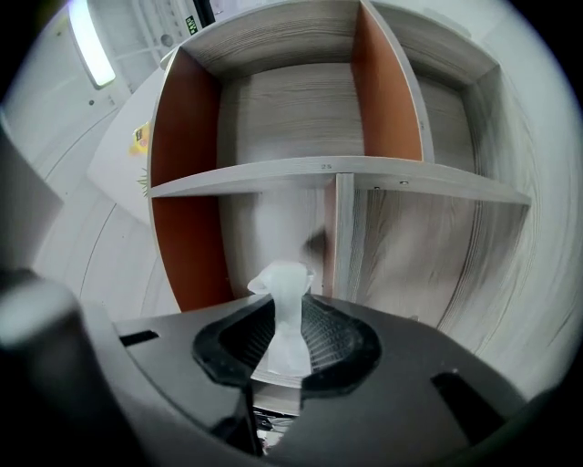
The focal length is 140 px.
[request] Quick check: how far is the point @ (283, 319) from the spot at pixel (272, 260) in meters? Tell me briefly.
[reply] approx 0.16 m
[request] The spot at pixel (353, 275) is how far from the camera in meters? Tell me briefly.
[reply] Roughly 0.24 m from the viewpoint.
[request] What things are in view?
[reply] A wood-grain shelf unit, a dark gripper, a crumpled white item, a bright light strip and a pale panel with a yellow design.
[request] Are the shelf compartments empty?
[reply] Yes, they look empty.
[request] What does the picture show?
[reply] A dark gripper holds a crumpled white item in front of a pale wood-grain shelf unit with some orange-brown inner panels.
